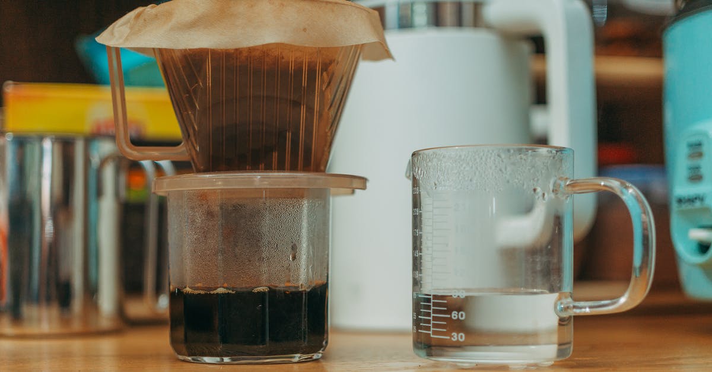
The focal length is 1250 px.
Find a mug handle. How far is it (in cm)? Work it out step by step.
Location: (638, 245)
Endpoints: (615, 178), (618, 311)
Size in the image = √((618 - 615)² + (311 - 178)²) = 133 px
Physical size ≈ 5.3 cm
Depth = focal length · physical size / size in the image = 1250 · 5.3 / 133 = 49.8 cm
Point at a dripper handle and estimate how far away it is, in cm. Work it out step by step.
Location: (123, 120)
Endpoints: (106, 47), (154, 159)
Size in the image = √((154 - 106)² + (159 - 47)²) = 122 px
Physical size ≈ 5.5 cm
Depth = focal length · physical size / size in the image = 1250 · 5.5 / 122 = 56.4 cm
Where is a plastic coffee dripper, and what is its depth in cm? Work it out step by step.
Location: (248, 106)
Endpoints: (116, 114), (345, 99)
Size in the image = √((345 - 116)² + (114 - 99)²) = 229 px
Physical size ≈ 9.8 cm
Depth = focal length · physical size / size in the image = 1250 · 9.8 / 229 = 53.5 cm
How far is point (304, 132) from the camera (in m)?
0.542
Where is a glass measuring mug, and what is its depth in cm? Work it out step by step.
Location: (505, 252)
Endpoints: (463, 361), (548, 148)
Size in the image = √((548 - 463)² + (361 - 148)²) = 229 px
Physical size ≈ 9.6 cm
Depth = focal length · physical size / size in the image = 1250 · 9.6 / 229 = 52.4 cm
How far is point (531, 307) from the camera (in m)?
0.508
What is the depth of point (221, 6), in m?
0.512
